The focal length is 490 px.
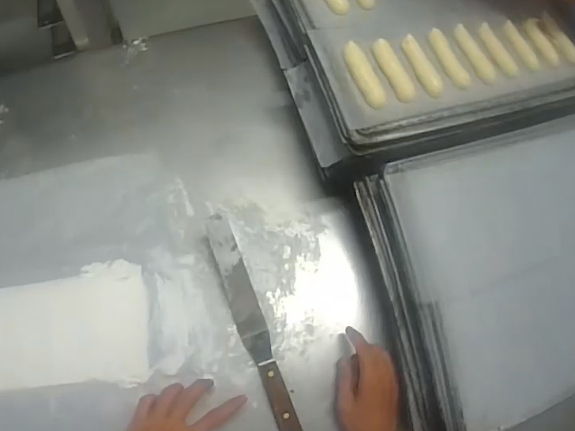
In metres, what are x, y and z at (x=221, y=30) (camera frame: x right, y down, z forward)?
(-0.104, -0.310, 0.766)

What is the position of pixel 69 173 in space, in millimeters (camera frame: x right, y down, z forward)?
(-305, -56, 632)

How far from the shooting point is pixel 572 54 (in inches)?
25.11

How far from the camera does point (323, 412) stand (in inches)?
22.54

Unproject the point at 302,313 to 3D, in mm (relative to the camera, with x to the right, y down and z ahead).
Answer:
(22, 125, 614)

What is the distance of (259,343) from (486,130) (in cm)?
39.1

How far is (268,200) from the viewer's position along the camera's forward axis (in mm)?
667

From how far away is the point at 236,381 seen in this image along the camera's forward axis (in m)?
0.579

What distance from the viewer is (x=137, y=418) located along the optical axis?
1.589ft

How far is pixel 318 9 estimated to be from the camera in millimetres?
612

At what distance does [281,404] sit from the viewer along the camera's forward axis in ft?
1.815

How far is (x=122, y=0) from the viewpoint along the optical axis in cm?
208.4

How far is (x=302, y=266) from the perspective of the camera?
64.3 cm

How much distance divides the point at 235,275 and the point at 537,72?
1.676ft
